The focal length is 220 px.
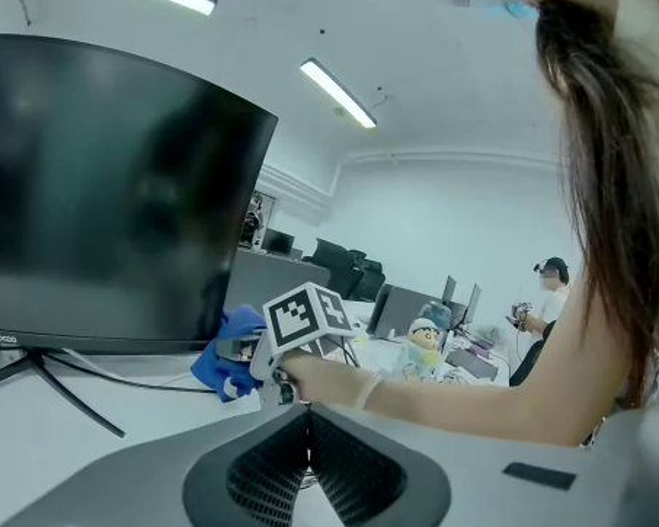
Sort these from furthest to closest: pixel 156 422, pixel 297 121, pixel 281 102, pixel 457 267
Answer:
pixel 297 121 > pixel 281 102 > pixel 457 267 > pixel 156 422

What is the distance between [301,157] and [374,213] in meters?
1.502

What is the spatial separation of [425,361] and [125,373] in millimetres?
580

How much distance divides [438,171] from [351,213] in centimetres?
149.5

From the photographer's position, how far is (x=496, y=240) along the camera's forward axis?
2.376 m

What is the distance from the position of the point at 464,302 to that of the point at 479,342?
102.0cm

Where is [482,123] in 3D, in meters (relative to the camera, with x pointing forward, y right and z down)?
(2.386, 1.968, -1.855)

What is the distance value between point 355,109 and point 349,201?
5.205 ft

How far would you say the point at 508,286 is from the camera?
2.210m

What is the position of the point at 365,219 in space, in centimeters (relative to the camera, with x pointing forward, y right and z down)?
(356.1, 58.5, -71.9)

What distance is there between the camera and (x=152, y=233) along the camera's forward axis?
0.217 m

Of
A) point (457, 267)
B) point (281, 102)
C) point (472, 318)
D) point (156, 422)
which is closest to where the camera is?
point (156, 422)

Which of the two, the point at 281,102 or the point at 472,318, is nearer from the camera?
the point at 472,318

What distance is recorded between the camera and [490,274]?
7.750ft

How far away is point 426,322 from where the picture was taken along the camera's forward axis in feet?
1.452

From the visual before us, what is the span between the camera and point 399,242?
10.372 ft

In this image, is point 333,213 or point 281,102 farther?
point 333,213

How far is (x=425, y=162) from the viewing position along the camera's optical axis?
3.068m

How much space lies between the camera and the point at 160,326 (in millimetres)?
242

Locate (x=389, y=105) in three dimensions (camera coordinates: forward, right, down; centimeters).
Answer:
(277.7, 84.6, -220.3)

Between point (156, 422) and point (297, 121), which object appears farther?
point (297, 121)

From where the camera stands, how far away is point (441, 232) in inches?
110.95

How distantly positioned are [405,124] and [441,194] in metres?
1.175
